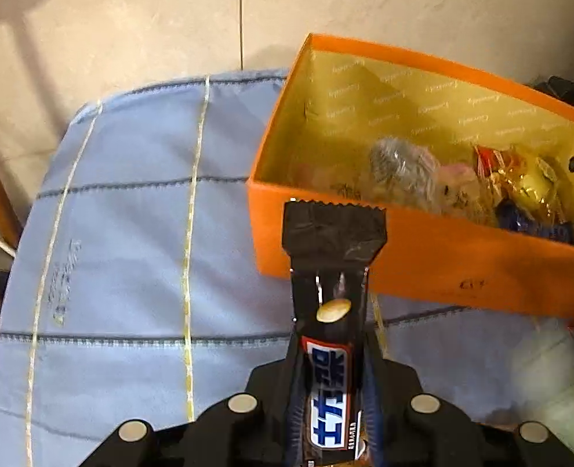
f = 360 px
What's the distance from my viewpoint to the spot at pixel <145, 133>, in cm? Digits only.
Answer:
38
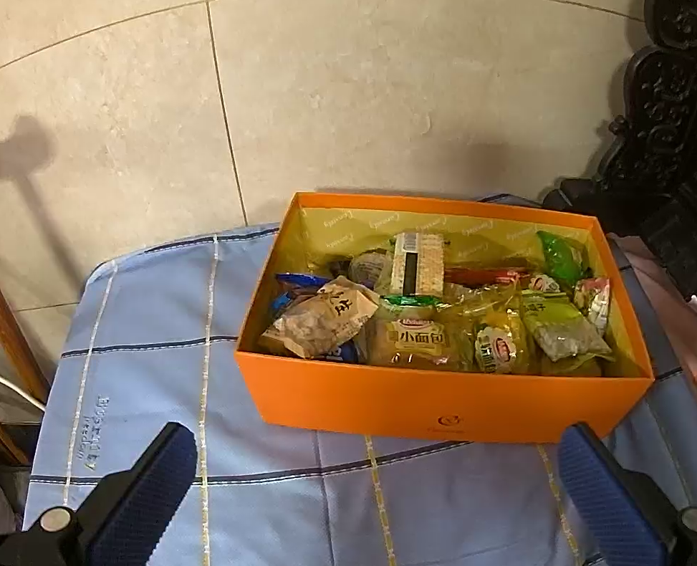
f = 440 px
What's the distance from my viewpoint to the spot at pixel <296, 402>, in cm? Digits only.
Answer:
34
